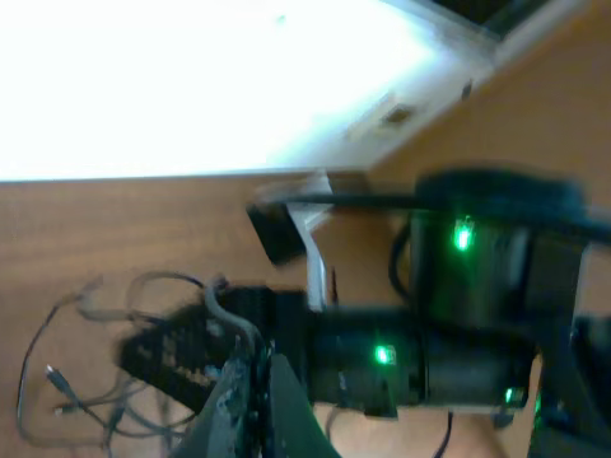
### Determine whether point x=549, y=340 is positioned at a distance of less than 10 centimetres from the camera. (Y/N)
N

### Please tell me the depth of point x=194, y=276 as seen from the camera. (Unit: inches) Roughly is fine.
It's 25 inches away.

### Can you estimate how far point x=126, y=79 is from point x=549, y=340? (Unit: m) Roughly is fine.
It's about 0.46 metres.

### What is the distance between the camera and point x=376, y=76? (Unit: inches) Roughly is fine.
Close to 27 inches.

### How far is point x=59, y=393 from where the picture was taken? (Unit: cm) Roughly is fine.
The camera is 45 centimetres from point x=59, y=393.

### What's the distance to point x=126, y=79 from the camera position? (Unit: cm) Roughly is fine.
45 centimetres.

